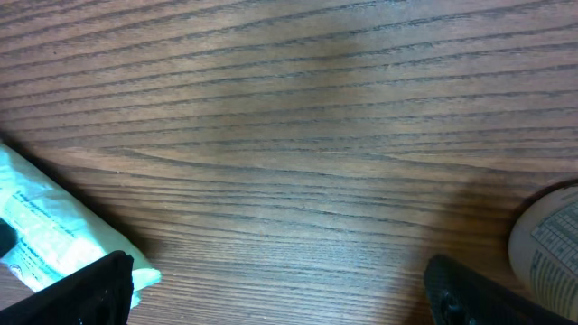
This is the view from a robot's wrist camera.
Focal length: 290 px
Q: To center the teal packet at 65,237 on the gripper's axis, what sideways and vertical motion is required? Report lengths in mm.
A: 118 millimeters left, 31 millimeters down.
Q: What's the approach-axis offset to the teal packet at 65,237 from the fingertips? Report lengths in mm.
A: 52 millimeters.
